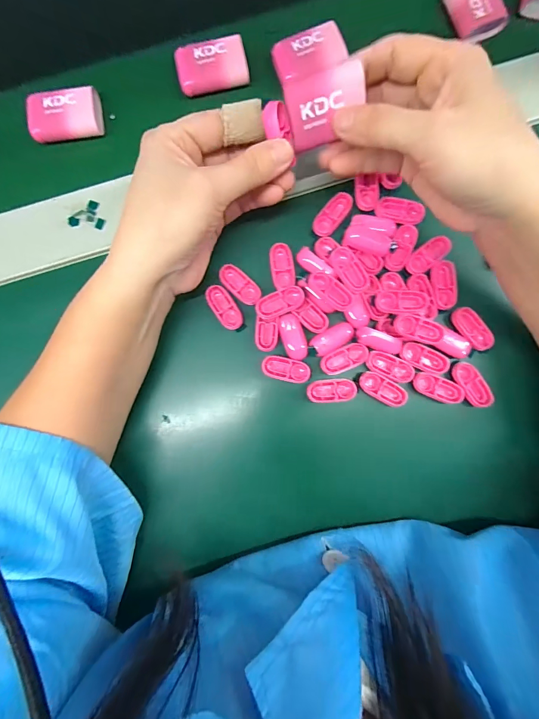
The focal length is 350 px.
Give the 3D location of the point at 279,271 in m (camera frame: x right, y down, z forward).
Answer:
(0.007, -0.063, 0.250)

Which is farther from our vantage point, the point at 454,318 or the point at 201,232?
the point at 454,318

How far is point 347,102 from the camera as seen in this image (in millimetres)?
190

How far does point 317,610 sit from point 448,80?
0.280 metres

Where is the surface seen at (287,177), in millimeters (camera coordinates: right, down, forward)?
(11, -109, 210)

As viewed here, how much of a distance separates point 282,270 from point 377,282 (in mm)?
68

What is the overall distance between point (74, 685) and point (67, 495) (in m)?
0.086

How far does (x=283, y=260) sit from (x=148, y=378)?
0.475 ft

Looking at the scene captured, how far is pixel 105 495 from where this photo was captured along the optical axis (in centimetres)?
22.2

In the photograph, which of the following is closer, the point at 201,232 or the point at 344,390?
the point at 201,232

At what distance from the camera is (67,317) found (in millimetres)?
190

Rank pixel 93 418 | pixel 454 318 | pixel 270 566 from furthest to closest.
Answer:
pixel 454 318
pixel 270 566
pixel 93 418

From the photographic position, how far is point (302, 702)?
6.06 inches

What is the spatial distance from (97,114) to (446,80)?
238 millimetres

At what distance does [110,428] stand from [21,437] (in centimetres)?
4.7

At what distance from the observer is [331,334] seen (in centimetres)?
24.8

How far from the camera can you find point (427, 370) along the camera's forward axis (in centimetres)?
24.7

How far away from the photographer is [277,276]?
250 millimetres

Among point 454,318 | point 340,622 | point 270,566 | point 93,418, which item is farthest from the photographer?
point 454,318

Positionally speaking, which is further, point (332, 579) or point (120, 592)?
point (120, 592)

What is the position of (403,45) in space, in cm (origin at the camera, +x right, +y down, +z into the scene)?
(7.0, -16.2, 18.1)

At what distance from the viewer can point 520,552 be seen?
0.215m

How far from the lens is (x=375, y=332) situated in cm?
24.8
